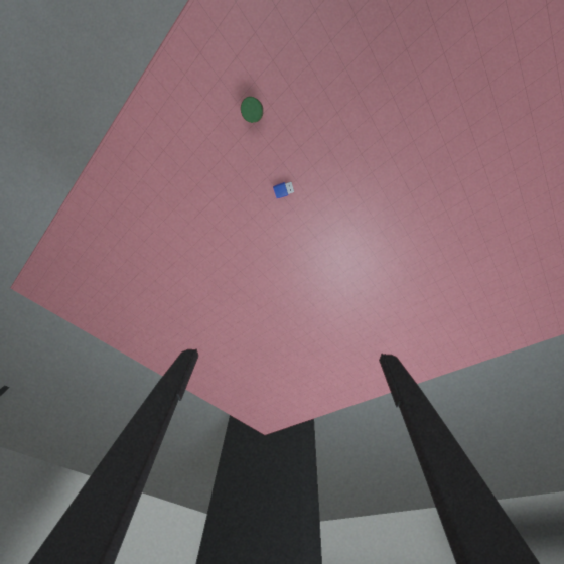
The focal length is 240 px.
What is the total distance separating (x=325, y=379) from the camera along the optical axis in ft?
1.934

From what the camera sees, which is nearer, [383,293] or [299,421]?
[383,293]

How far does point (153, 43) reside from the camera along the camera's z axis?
2.399ft

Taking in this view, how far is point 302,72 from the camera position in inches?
10.44

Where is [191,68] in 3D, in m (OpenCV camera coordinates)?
(-0.102, -0.242, 0.269)

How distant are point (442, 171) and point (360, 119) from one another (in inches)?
5.19

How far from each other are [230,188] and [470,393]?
214.1 cm

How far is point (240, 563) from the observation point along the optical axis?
114.8 cm

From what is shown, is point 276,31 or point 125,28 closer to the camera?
point 276,31

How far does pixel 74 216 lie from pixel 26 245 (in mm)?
1223

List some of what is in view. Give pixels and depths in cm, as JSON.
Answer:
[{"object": "cylinder", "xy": [252, 109], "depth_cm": 27.0}, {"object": "plug", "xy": [283, 189], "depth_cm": 32.8}]

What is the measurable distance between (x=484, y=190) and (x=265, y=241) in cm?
31.7

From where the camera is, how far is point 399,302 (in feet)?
1.449

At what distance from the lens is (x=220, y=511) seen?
55.54 inches

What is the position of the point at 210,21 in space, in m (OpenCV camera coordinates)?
(-0.074, -0.271, 0.247)

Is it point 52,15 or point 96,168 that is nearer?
point 96,168

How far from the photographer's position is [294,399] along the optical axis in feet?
2.131

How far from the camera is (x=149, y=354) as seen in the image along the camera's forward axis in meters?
0.570
